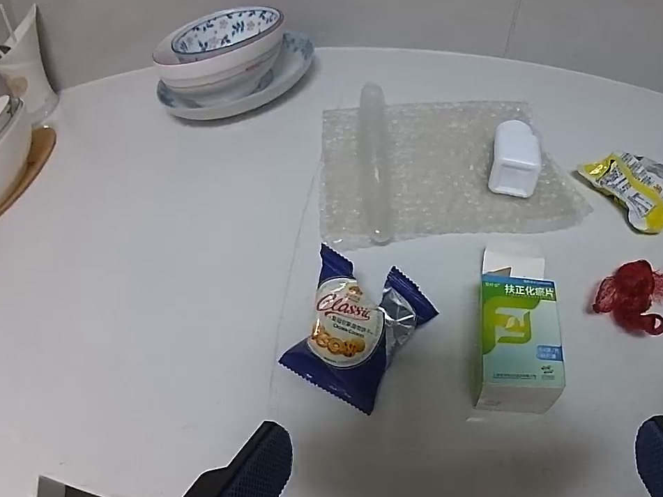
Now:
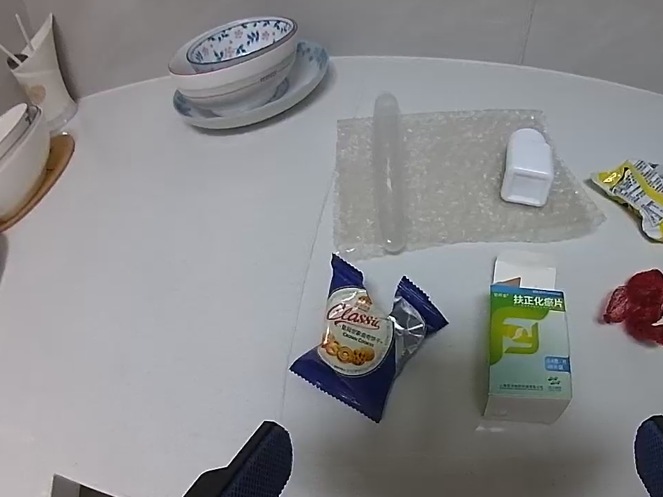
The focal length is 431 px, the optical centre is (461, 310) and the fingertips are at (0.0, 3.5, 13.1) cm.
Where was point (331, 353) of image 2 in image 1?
[321, 344]
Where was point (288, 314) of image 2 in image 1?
[273, 306]
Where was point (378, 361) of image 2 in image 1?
[369, 352]
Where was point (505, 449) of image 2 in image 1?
[497, 439]
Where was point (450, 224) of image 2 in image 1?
[435, 214]
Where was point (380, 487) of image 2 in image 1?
[372, 479]
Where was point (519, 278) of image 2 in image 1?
[509, 268]
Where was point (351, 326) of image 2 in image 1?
[342, 317]
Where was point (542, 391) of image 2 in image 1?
[535, 380]
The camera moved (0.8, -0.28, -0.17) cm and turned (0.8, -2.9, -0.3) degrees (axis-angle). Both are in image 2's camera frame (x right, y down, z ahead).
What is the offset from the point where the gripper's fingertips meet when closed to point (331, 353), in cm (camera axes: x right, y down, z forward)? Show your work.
In image 1: (321, 344)
Lens distortion: small
Corrected for the turn = (321, 344) rotated by (-0.8, 2.9, 0.3) degrees = (344, 349)
Disparity in x = 344 − 331 = 13 px
Pixels from centre = 344 − 461 = -117 px
Depth = (focal length × move right − pixels from centre × move ahead) ÷ disparity = (431 × 0.8 − (-117) × (-0.17)) ÷ 13 = (344.8 − 19.89) ÷ 13 = 324.91 ÷ 13 = 25.0 cm
Right of the camera ≈ -7.8 cm
Down from the camera ≈ 2.6 cm
From the fingertips = (right, down, depth) − fingertips = (-7.8, 2.6, 25.0) − (0.0, 3.5, 13.1) = (-7.8, -0.9, 11.9) cm
Between the fingers? no
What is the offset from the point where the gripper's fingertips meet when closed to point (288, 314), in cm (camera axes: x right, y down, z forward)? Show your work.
In image 1: (273, 306)
Lens distortion: too large to triangulate
Estimated depth ≈ 29.8 cm
Right of the camera ≈ -12.7 cm
Down from the camera ≈ 0.3 cm
From the fingertips = (right, down, depth) − fingertips = (-12.7, 0.3, 29.8) − (0.0, 3.5, 13.1) = (-12.7, -3.2, 16.7) cm
Between the fingers? no
